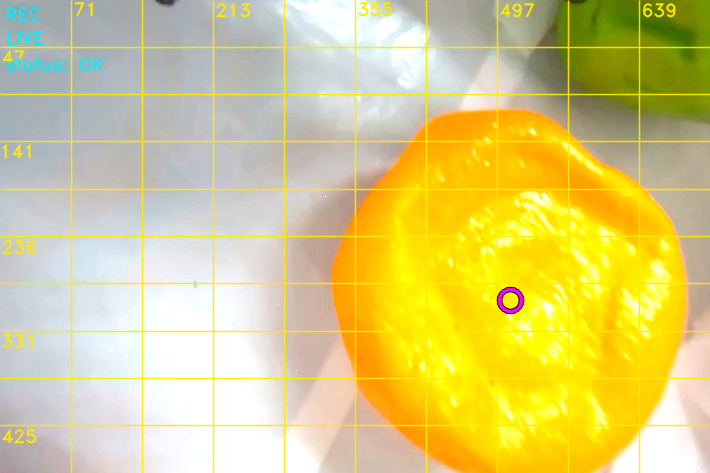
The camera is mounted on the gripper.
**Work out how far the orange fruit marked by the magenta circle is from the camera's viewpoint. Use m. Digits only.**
0.090

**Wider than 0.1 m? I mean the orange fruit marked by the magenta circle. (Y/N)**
N

